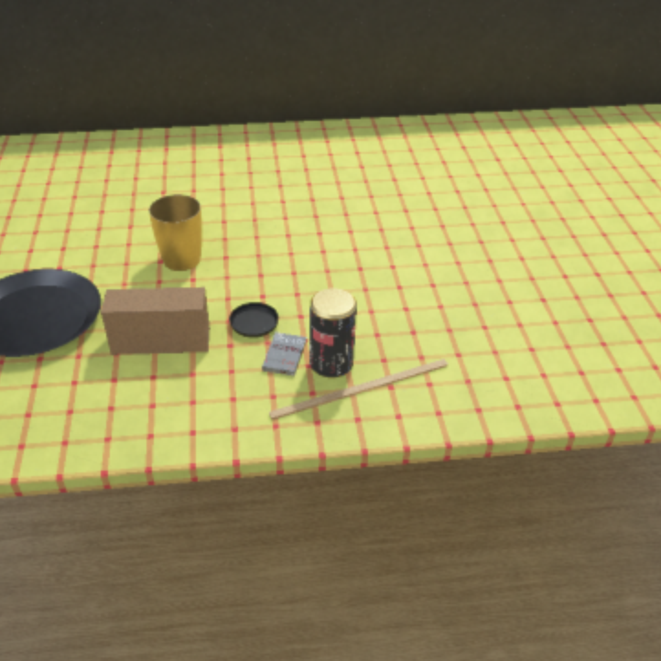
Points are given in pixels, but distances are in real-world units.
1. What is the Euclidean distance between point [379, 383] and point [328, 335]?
0.112 m.
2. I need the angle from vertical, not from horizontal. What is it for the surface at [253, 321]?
89°.
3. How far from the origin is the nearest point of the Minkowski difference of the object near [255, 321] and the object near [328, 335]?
0.080 m.
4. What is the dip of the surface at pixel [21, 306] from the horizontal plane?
0°.
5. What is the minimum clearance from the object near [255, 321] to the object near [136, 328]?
0.031 m.
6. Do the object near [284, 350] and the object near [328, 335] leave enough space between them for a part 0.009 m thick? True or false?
True.
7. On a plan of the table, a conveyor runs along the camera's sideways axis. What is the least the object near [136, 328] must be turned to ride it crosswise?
85°.
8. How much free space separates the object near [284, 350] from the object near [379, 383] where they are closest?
0.056 m.
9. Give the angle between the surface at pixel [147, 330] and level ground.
90°.
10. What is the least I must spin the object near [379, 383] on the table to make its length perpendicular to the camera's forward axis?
24°.
